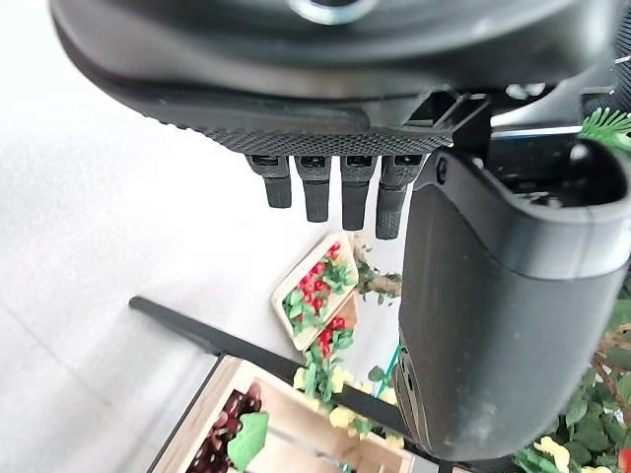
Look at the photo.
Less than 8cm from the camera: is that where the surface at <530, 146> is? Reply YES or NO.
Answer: YES.
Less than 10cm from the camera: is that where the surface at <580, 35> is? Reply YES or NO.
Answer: YES.
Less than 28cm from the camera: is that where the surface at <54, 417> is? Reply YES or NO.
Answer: NO.
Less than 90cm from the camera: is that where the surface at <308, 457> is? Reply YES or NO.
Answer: YES.
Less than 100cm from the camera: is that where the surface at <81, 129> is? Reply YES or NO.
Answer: YES.
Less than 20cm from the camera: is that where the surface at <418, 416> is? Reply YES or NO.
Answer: YES.
